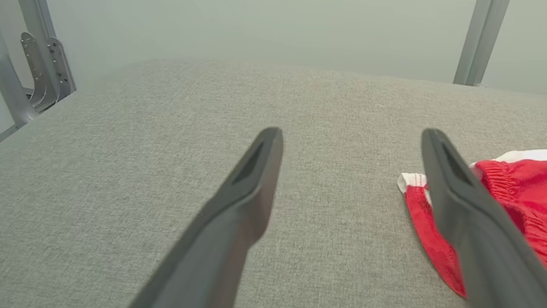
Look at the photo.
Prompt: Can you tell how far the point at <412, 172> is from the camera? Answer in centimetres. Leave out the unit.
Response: 28.7

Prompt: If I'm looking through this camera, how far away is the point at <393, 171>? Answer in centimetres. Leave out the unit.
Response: 28.9

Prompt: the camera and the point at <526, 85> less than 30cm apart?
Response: No

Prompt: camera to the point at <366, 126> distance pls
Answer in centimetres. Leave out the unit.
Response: 34.0

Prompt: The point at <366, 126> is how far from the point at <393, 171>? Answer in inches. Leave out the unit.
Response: 2.6

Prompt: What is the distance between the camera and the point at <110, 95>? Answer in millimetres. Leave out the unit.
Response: 404

